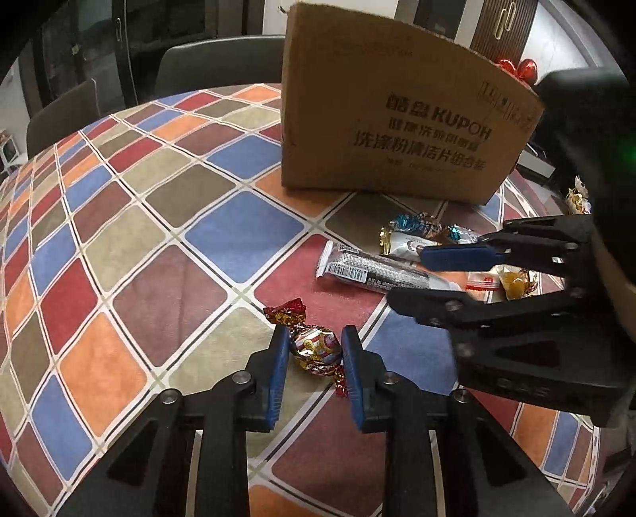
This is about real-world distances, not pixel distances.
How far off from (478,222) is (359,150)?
156mm

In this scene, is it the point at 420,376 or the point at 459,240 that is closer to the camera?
the point at 420,376

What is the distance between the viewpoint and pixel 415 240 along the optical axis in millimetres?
175

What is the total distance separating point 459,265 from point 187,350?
176 millimetres

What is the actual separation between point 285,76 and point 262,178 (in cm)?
9.9

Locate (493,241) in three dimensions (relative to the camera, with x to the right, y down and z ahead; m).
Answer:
(0.109, -0.018, 0.120)

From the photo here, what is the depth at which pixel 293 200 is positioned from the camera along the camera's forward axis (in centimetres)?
19.5

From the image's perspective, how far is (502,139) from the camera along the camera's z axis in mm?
146

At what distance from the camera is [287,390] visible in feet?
0.399

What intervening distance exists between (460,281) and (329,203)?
0.126 m

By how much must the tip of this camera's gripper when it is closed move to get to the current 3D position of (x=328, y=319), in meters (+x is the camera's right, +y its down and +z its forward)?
(0.008, -0.005, 0.015)

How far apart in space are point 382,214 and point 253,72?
1.526 ft

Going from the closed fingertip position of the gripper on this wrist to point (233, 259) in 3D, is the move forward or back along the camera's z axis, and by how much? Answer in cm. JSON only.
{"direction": "forward", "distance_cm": 2.9}

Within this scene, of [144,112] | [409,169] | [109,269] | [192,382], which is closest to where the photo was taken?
[192,382]

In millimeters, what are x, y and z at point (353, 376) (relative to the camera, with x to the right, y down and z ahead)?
(14, 40, 85)

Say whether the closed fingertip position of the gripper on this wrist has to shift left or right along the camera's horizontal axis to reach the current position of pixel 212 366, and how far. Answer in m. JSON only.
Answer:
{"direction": "left", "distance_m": 0.058}

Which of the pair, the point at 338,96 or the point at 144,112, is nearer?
the point at 338,96

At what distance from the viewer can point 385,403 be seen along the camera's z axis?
0.230 feet

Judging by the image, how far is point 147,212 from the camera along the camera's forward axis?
174mm

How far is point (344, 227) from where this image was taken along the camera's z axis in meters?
0.185

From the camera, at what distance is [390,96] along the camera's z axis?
126 millimetres

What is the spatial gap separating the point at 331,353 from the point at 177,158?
0.249 meters

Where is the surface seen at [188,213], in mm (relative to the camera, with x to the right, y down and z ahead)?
(-103, -46, 177)

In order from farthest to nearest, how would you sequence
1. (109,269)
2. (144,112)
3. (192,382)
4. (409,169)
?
(144,112) → (409,169) → (109,269) → (192,382)

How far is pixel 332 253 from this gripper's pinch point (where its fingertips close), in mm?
54

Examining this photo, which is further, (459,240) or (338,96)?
(459,240)

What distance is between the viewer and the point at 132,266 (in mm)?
146
